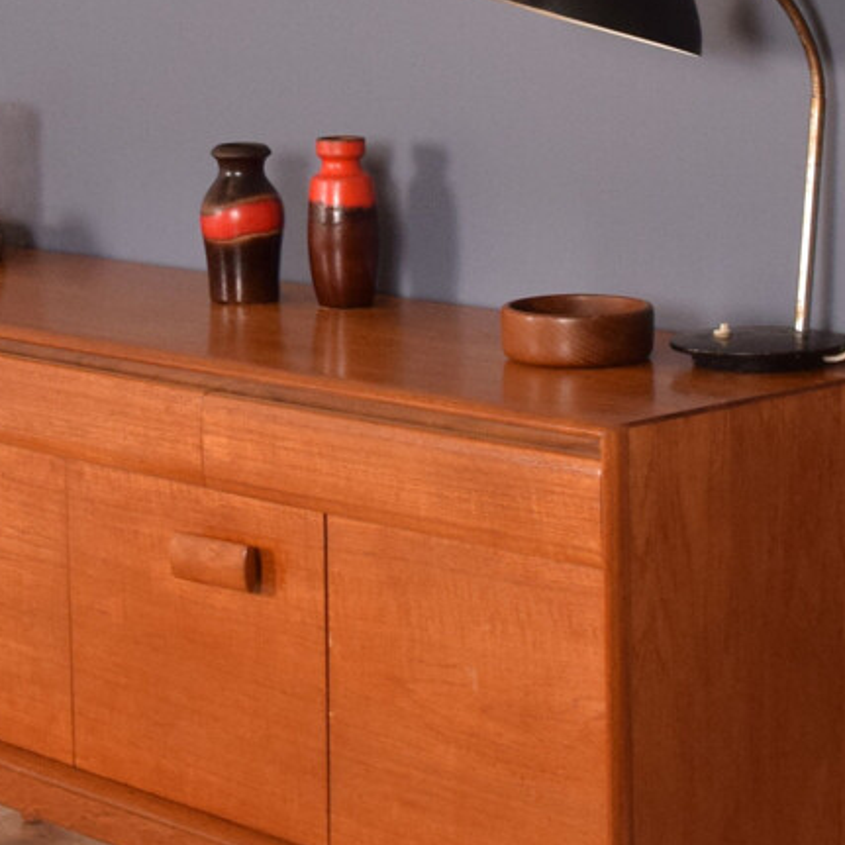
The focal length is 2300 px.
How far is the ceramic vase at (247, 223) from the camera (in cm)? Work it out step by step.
Edges: (241, 141), (241, 305)
Actual size ≈ 19.6 cm
Size in pixels = 305 − 141 = 164 px
Distance from the camera = focal length × actual size ÷ size in pixels = 2300 × 19.6 ÷ 164 = 274.9 cm
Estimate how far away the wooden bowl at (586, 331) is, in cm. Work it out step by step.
Edges: (499, 331), (654, 331)
Actual size ≈ 15.4 cm
Size in pixels = 654 − 499 = 155 px
Distance from the camera = focal length × actual size ÷ size in pixels = 2300 × 15.4 ÷ 155 = 228.5 cm
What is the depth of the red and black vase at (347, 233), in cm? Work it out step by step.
Edges: (343, 135), (343, 309)
Actual size ≈ 20.2 cm
Size in pixels = 309 − 135 = 174 px
Distance from the camera = focal length × actual size ÷ size in pixels = 2300 × 20.2 ÷ 174 = 267.0 cm
